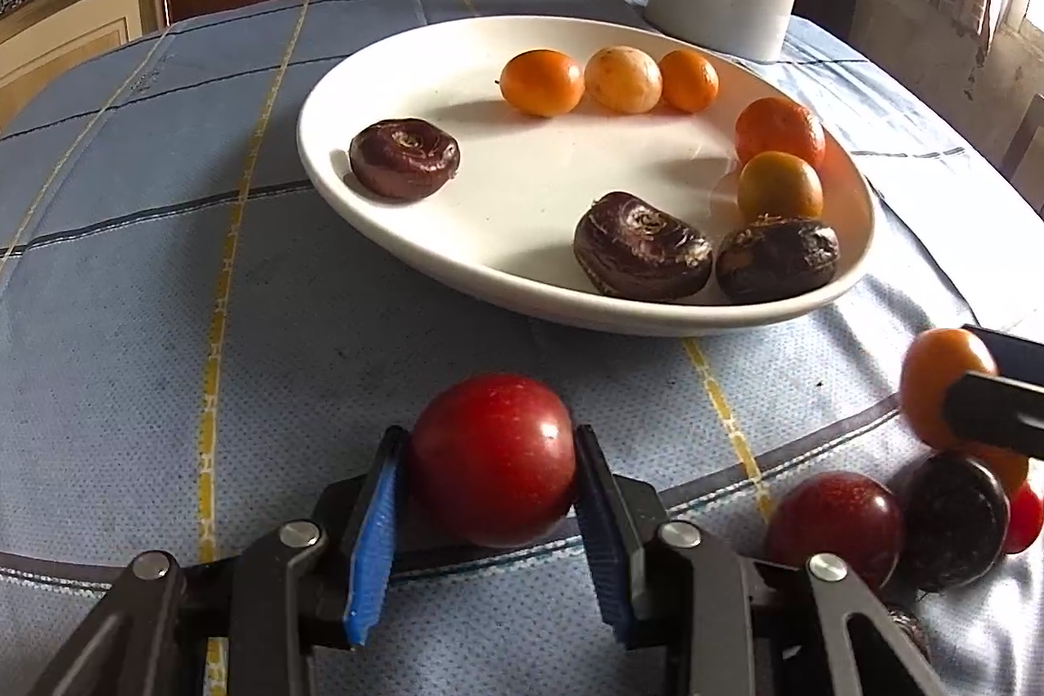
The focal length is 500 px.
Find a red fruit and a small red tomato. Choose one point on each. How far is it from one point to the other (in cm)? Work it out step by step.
Red fruit: pixel (842, 514), depth ≈ 9.0 cm
Small red tomato: pixel (492, 458), depth ≈ 9.8 cm
Difference across the image ≈ 8.5 cm
Depth difference = 9.8 - 9.0 = 0.8 cm
Total distance = sqrt(difference across the image^2 + depth difference^2) = sqrt(8.5^2 + 0.8^2) = 8.5 cm
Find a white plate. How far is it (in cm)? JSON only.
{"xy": [492, 233], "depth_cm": 18.3}
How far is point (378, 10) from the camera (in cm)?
39.0
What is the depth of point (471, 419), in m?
0.10
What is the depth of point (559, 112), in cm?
23.1
